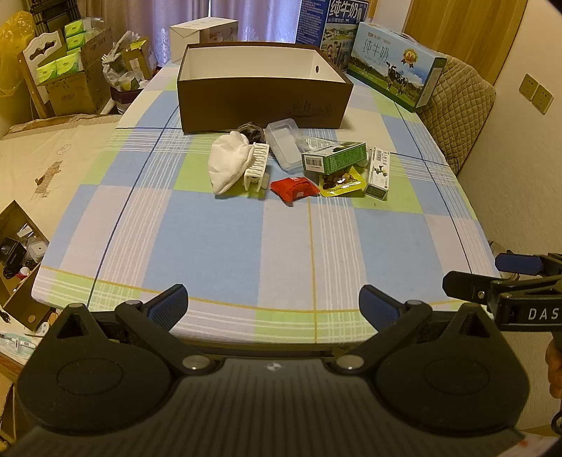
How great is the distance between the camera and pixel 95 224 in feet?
1.08

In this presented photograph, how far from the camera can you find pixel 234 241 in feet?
1.16

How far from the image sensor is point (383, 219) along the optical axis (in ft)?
1.36

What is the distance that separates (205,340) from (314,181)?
30.6cm

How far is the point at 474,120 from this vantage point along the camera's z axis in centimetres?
80.9

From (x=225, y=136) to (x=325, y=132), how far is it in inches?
9.56

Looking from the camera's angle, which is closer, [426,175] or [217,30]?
[426,175]

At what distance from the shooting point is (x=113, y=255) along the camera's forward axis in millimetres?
309

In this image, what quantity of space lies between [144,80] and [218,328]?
1233 mm

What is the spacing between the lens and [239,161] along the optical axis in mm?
366

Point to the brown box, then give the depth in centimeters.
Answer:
(263, 102), 45.7 centimeters

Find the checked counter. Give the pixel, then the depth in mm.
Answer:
(217, 239), 351 mm

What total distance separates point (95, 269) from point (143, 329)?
303 millimetres

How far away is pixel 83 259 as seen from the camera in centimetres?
29.4

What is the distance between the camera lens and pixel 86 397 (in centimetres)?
3.7

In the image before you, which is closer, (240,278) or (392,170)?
(240,278)

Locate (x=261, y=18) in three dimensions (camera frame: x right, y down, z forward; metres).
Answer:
(-0.109, -1.291, 1.234)

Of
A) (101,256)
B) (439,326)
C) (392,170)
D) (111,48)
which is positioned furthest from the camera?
(111,48)

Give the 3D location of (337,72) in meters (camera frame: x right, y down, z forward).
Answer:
(0.129, -0.347, 0.502)
